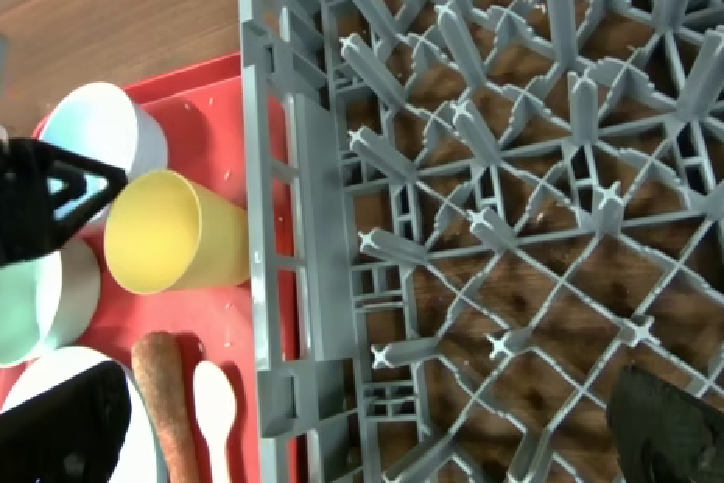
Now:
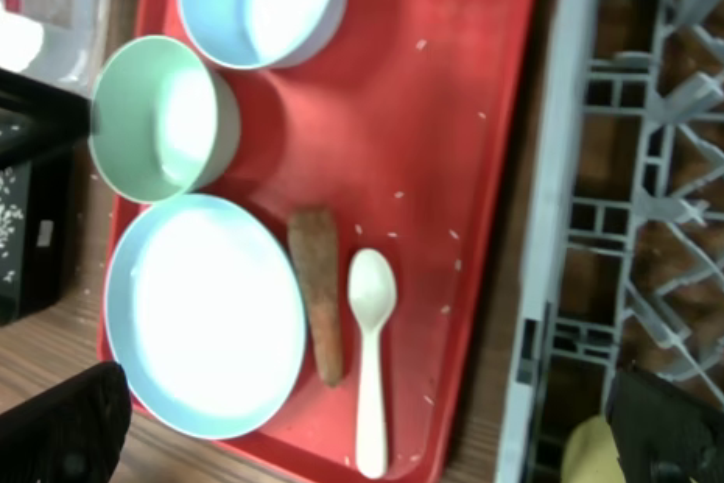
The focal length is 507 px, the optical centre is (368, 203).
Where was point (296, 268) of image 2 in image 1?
[142, 396]
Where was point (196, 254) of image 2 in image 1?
hidden
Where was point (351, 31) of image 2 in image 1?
hidden
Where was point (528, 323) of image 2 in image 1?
[263, 374]
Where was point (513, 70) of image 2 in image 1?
hidden
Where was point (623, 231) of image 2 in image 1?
[398, 287]
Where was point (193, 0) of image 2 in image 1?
hidden
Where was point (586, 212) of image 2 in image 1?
[367, 279]
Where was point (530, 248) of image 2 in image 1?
[253, 306]
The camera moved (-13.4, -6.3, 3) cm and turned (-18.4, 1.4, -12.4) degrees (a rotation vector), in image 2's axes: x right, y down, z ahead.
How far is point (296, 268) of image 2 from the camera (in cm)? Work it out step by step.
Match in image 1: (142, 396)
Lens distortion: small
Without the rotation = (142, 396) rotated by (18.4, -1.4, 12.4) degrees = (121, 176)
Shift in x = 121 − 296 = -175 px
Pixels from centre = 121 − 368 = -247 px
Depth = (focal length × move right − pixels from centre × move ahead) ÷ shift = (507 × (-13.4) − (-247) × 3) ÷ (-175) = (-6793.8 − (-741)) ÷ (-175) = -6052.8 ÷ (-175) = 34.6 cm
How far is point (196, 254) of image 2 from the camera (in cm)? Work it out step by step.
Match in image 1: hidden, so can't triangulate
Depth by eye ≈ 39.8 cm
